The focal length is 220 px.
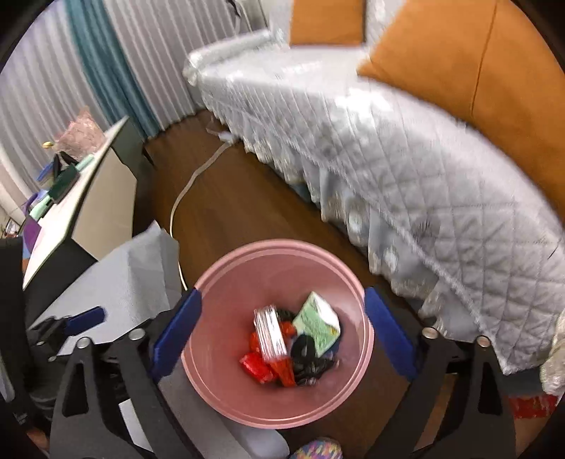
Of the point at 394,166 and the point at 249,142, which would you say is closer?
the point at 394,166

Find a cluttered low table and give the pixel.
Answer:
(88,184)

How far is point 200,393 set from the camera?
0.634 ft

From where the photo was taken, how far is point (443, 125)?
0.175 m

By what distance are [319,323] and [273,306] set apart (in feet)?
0.308

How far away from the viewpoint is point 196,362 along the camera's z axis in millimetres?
233

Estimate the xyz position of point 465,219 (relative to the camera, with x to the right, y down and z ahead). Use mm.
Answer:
(187, -13, 165)

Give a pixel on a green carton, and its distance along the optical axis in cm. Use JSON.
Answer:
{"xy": [315, 323], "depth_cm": 38.3}

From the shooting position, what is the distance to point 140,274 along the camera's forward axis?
0.311 metres

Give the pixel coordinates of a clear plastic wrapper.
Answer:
(270,334)

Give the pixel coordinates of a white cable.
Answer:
[190, 184]

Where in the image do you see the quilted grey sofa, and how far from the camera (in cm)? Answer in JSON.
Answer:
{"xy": [424, 170], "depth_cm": 19.3}

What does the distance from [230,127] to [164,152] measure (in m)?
0.750

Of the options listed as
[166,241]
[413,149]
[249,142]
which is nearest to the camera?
[413,149]

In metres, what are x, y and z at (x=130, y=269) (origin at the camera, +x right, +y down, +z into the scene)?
(-0.260, 0.063, 0.302)

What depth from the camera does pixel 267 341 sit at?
35.0cm

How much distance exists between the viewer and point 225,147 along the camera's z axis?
1099 mm

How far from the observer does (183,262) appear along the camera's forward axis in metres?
0.679

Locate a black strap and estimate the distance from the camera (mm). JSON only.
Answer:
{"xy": [305, 349], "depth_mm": 374}

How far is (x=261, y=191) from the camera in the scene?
803 millimetres

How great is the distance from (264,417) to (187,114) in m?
2.250

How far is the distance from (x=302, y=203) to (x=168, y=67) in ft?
6.037

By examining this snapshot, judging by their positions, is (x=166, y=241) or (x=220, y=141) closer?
(x=166, y=241)
